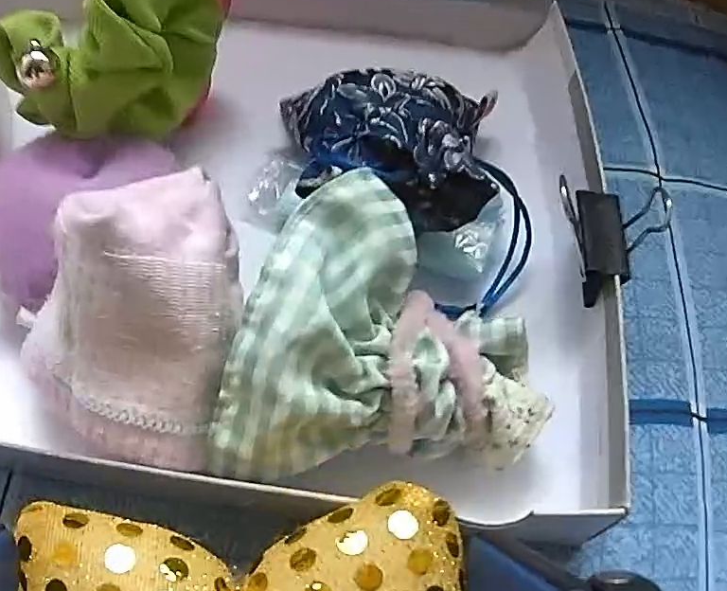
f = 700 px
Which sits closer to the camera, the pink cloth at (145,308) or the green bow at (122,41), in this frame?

The pink cloth

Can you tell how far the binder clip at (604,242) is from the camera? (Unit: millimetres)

About 211 mm

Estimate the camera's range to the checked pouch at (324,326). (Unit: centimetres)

About 15.9 cm

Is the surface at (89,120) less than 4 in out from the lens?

No

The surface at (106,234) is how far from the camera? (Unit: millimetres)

About 150 mm

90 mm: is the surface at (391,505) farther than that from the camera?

Yes

